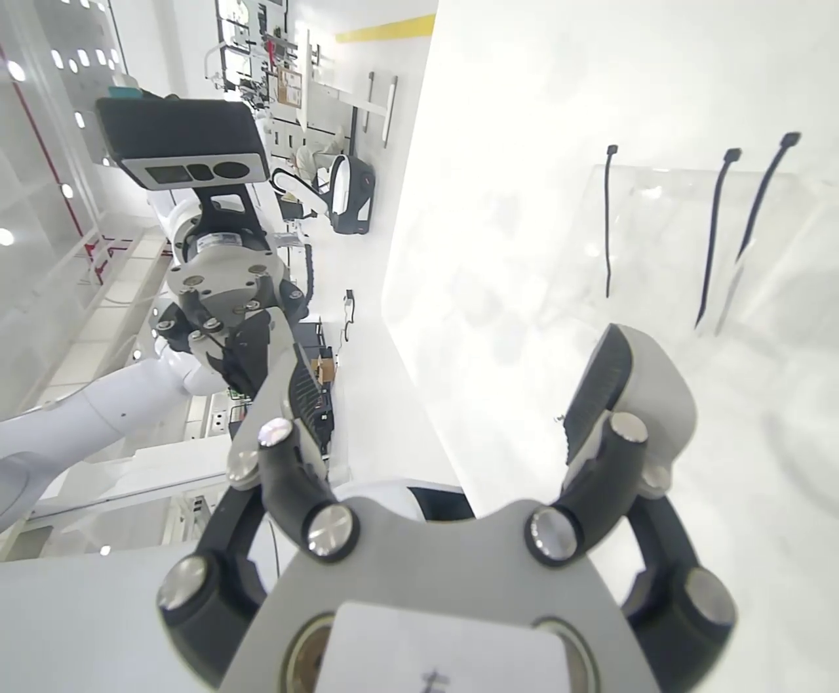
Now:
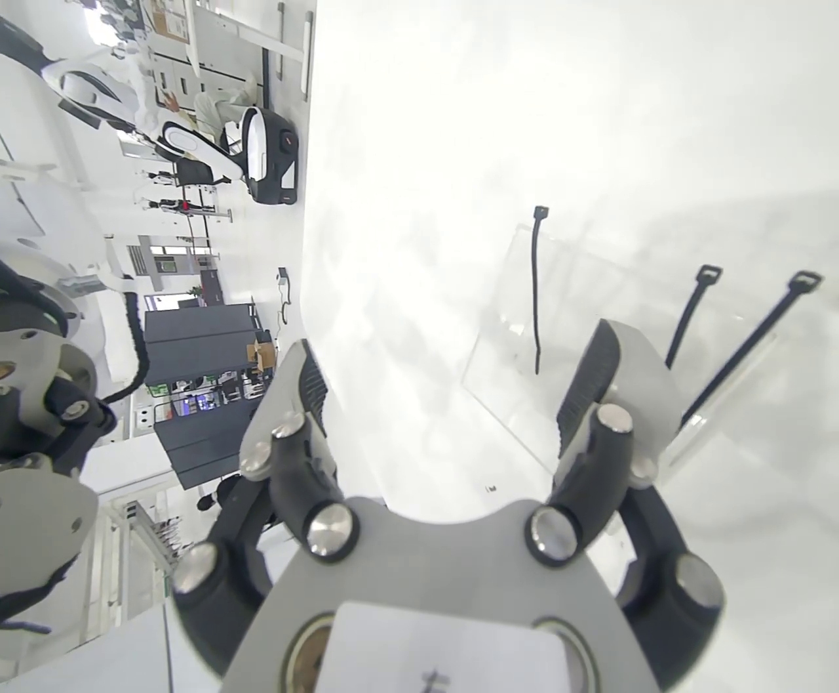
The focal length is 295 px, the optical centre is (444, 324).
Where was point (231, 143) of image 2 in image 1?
[320, 184]
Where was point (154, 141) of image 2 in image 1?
[266, 182]
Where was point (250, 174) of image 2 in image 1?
[334, 209]
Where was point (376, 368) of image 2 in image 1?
[452, 337]
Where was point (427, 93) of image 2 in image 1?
[517, 104]
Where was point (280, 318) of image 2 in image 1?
[342, 336]
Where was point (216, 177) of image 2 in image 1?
[306, 212]
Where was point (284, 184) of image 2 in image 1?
[360, 216]
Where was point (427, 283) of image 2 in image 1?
[507, 251]
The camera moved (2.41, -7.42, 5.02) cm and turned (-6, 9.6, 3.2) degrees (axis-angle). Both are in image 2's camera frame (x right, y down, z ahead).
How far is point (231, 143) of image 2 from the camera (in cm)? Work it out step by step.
In image 1: (320, 184)
Lens distortion: small
Without the rotation = (320, 184) rotated by (6, -9.6, -3.2) degrees = (236, 138)
Parallax in x = 236 - 231 = 5 px, too small to triangulate
Depth ~ 276.2 cm
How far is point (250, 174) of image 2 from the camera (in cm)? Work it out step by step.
In image 1: (334, 209)
Lens distortion: small
Without the rotation = (334, 209) rotated by (6, -9.6, -3.2) degrees = (258, 168)
Parallax in x = 258 - 250 = 8 px, too small to triangulate
Depth ~ 252.2 cm
